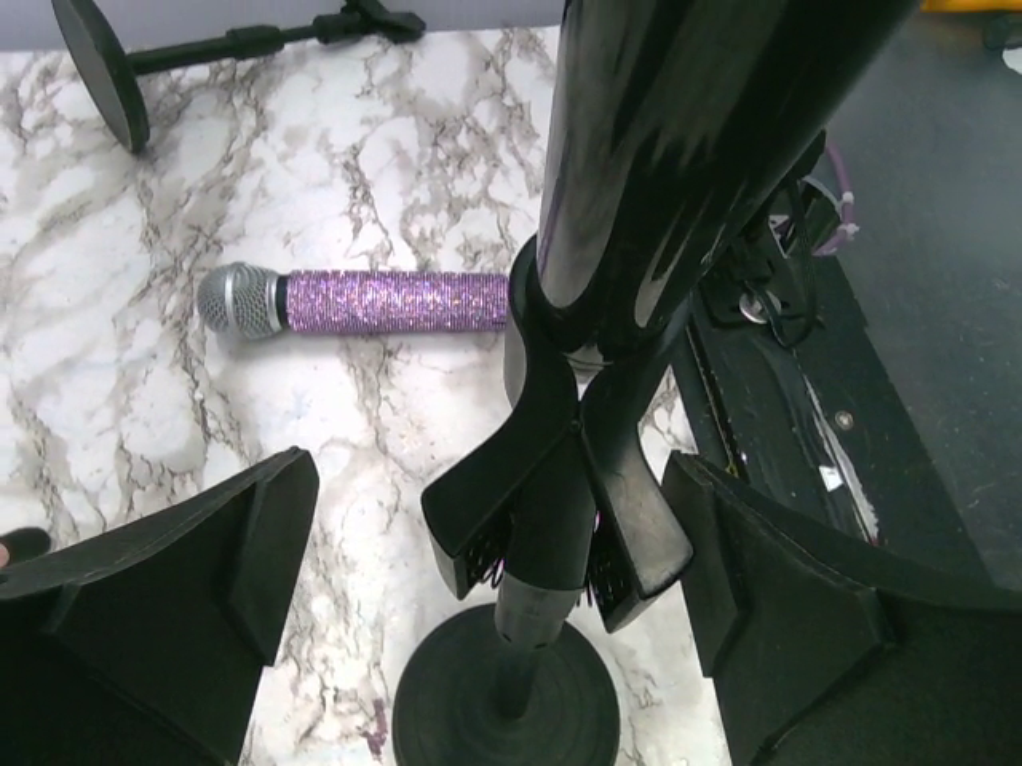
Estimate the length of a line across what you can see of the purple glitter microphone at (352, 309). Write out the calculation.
Real size ≈ 4.0 cm
Edge pixels: (352, 272), (352, 334)
Apparent size = 334 − 272 = 62 px
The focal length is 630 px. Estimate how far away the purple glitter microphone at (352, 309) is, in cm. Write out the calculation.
Distance = focal length × real size ÷ apparent size = 630 × 4.0 ÷ 62 = 40.6 cm
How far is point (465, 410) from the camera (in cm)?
40.3
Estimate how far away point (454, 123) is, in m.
0.533
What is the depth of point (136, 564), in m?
0.081
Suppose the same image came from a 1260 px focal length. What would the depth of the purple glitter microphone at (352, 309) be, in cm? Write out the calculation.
Distance = focal length × real size ÷ apparent size = 1260 × 4.0 ÷ 62 = 81.3 cm
